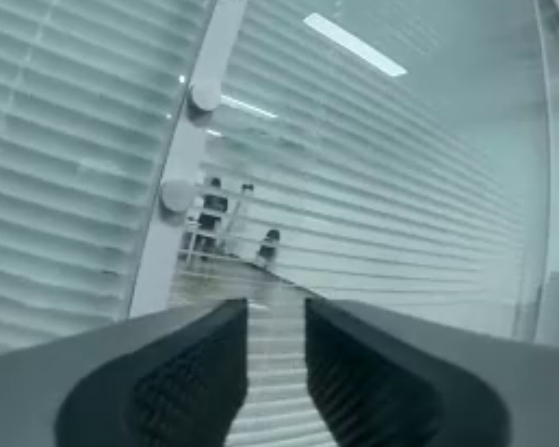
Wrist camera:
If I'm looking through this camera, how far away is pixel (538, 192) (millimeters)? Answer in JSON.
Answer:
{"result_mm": 906}
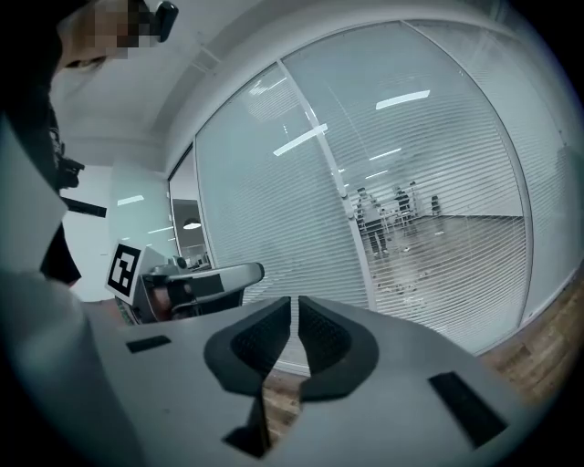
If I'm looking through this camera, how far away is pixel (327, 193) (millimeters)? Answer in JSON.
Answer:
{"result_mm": 675}
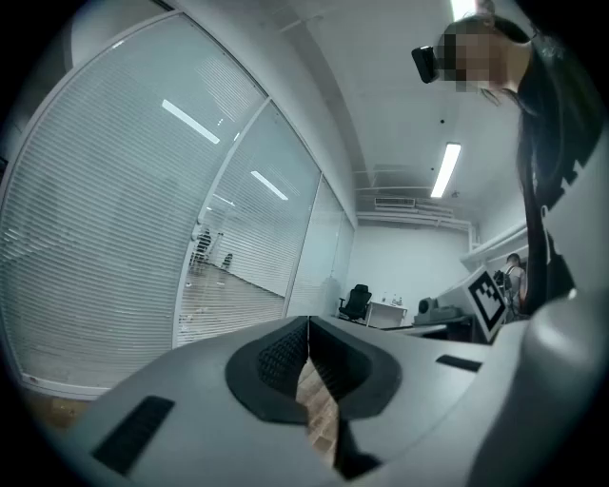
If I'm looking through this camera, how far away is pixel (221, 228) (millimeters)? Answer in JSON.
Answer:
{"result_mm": 908}
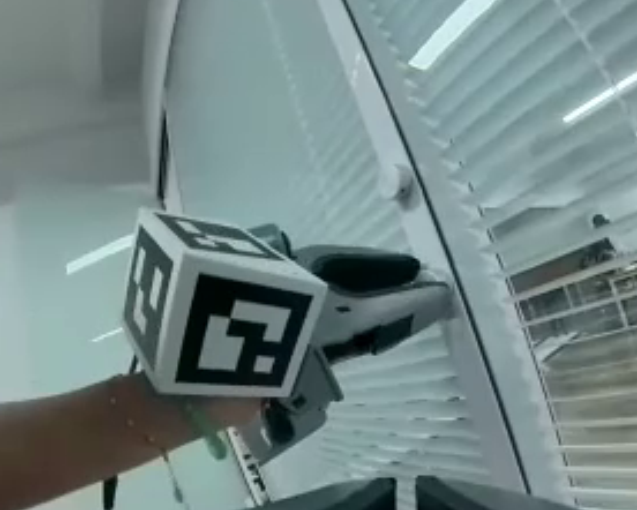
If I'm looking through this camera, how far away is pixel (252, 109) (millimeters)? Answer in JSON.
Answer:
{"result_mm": 683}
